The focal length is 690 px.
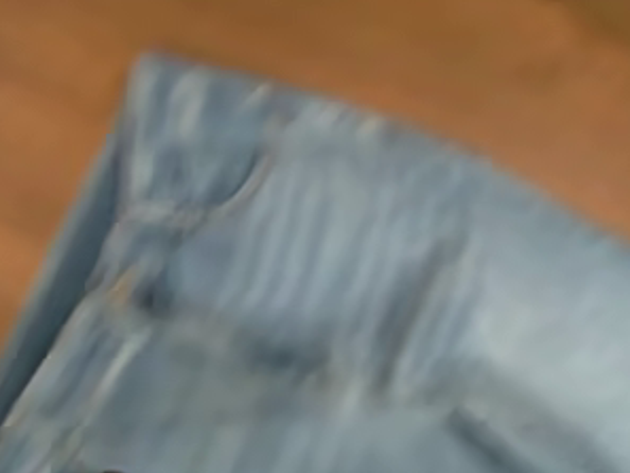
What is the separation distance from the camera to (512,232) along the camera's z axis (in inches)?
20.94

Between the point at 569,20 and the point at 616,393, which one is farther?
the point at 569,20

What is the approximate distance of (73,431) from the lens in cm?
46.7

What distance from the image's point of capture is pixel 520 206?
1.765 feet

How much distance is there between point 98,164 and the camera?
1.687 feet

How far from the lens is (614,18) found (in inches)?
22.92

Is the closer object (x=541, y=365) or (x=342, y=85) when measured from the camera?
(x=541, y=365)

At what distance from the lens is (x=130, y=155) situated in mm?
518

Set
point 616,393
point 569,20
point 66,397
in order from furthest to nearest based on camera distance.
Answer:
1. point 569,20
2. point 616,393
3. point 66,397

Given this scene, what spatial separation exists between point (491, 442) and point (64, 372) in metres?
0.304

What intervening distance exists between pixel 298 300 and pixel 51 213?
7.29 inches

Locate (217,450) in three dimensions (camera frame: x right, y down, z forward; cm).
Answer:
(-6.7, 14.8, 47.2)

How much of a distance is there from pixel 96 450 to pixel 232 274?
0.492 feet

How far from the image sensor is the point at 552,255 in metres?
0.530

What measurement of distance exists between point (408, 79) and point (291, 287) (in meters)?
0.194

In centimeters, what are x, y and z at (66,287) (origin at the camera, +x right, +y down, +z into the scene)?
(-17.2, 3.6, 49.0)

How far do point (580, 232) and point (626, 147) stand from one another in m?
0.088

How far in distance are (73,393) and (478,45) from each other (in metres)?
0.411

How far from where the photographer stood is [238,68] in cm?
54.4

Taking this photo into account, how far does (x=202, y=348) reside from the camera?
1.601 ft

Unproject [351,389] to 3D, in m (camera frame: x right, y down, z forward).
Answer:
(0.026, 0.110, 0.491)

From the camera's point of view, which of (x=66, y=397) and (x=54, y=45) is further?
(x=54, y=45)

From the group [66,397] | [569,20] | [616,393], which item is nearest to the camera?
[66,397]
